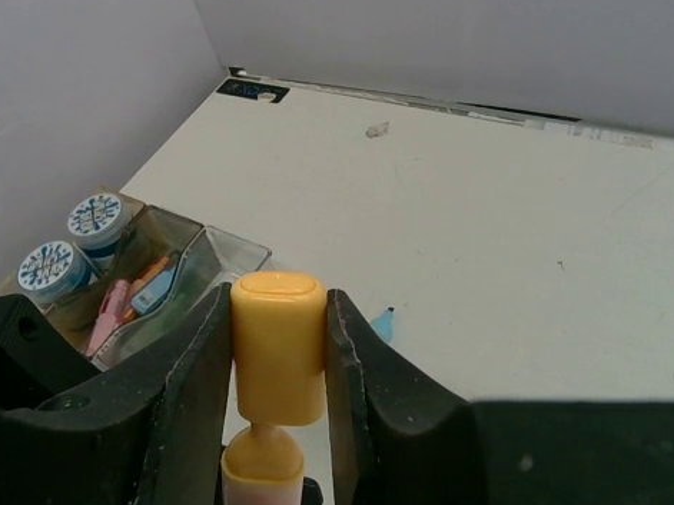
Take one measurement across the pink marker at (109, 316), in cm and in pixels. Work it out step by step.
Physical span ≈ 7.0 cm
Edge pixels: (98, 349), (123, 281)
Span in the image = √((123 − 98)² + (349 − 281)²) = 72 px
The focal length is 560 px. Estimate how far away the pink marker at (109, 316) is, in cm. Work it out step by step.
Distance from the camera = focal length × physical span ÷ span in the image = 560 × 7.0 ÷ 72 = 54.4 cm
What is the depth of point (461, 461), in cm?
3.7
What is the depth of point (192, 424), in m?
0.088
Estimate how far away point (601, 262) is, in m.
0.484
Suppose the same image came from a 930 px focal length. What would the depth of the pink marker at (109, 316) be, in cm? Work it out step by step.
Distance from the camera = focal length × physical span ÷ span in the image = 930 × 7.0 ÷ 72 = 90.4 cm
